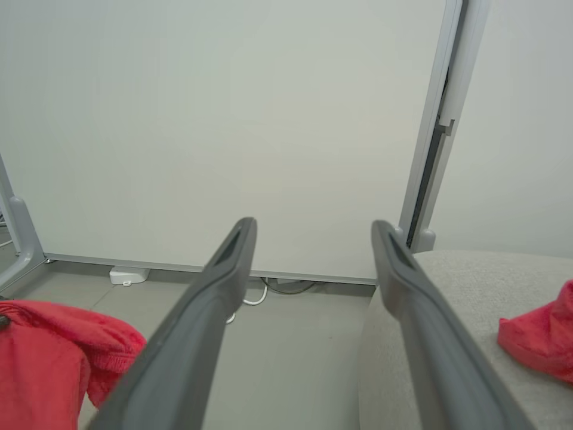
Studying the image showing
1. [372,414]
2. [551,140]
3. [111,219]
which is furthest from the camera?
[111,219]

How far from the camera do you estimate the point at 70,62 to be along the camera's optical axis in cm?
60.6

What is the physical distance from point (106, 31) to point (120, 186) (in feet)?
1.066

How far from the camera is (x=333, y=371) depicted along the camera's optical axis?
0.609 meters

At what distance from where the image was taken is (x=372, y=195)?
2.147ft

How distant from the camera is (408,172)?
2.034ft

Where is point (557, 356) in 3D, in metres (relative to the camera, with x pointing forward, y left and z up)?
(0.187, -0.198, -0.105)

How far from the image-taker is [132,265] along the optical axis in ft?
2.703

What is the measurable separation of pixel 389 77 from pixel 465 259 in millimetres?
369

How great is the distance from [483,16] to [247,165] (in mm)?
537

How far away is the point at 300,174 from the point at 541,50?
1.720 ft

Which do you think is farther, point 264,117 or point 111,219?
point 111,219

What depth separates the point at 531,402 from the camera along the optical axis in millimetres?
196

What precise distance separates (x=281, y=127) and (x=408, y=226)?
376mm

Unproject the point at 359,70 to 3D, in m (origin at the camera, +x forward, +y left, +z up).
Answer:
(0.545, -0.138, 0.278)

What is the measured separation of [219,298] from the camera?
0.078 meters

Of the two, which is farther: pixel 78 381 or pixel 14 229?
pixel 14 229

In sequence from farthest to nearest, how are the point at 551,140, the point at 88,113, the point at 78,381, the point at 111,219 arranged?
the point at 111,219 > the point at 88,113 > the point at 551,140 > the point at 78,381

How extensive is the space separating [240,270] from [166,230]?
0.731m

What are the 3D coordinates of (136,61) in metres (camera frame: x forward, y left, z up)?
(0.590, 0.294, 0.302)

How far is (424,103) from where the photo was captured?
1.821ft

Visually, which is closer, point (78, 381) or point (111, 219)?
point (78, 381)

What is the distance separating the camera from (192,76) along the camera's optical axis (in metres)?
0.590
